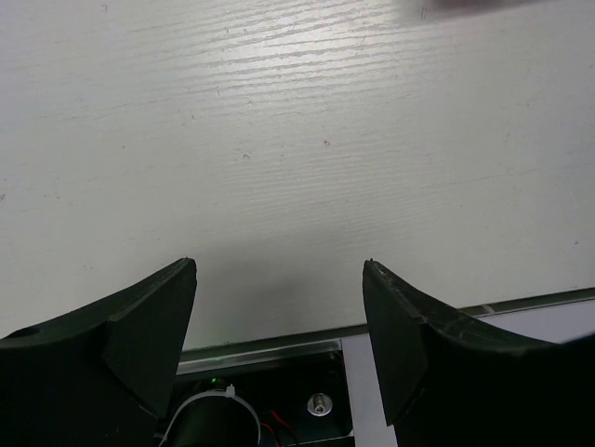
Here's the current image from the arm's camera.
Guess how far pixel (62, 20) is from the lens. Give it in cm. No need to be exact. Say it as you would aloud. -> Twenty-two centimetres
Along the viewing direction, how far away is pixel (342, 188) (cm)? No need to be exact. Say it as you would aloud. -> Twenty-five centimetres
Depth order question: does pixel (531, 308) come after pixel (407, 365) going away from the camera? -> Yes
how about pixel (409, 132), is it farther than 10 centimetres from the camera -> Yes
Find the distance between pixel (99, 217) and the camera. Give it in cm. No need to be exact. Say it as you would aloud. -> Twenty-five centimetres
